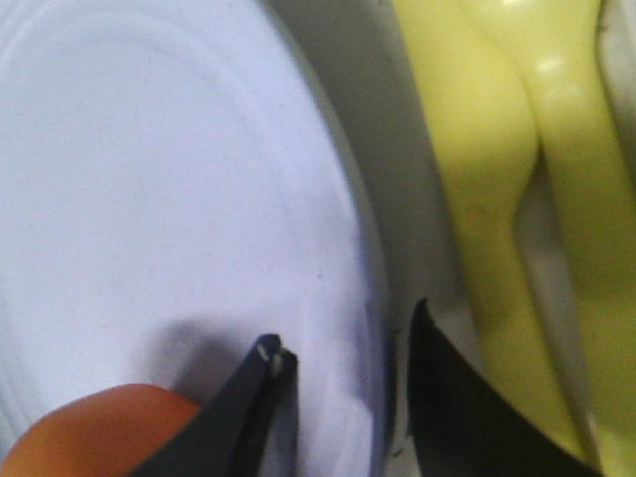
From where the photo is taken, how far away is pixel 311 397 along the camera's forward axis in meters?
0.159

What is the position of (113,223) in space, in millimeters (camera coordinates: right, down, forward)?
(-63, -5, 189)

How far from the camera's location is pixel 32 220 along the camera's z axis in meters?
0.215

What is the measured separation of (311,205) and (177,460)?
8.1 cm

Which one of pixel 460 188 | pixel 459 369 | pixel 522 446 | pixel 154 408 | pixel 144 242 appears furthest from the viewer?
pixel 144 242

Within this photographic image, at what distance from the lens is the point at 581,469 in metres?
0.070

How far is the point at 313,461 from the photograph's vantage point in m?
0.162

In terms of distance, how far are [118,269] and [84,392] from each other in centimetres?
5.2

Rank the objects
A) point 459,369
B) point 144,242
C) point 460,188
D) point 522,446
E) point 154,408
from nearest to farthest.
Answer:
point 522,446 < point 459,369 < point 460,188 < point 154,408 < point 144,242

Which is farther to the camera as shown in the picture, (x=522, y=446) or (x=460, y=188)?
(x=460, y=188)

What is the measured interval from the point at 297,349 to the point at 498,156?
0.238ft

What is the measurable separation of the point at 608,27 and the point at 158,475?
9.8 cm

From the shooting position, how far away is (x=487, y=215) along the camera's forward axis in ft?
0.398

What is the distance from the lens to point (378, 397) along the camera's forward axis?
0.472 feet

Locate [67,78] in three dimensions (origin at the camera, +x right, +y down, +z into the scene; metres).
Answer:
(-0.078, -0.050, 0.189)

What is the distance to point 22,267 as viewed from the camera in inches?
8.84

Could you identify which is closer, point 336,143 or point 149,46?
point 336,143

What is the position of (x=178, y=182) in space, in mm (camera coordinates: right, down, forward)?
(-39, -16, 170)

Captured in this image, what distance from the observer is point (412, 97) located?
131 mm

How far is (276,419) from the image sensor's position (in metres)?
0.095

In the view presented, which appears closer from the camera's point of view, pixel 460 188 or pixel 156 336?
pixel 460 188

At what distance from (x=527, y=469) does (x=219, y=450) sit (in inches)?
1.44
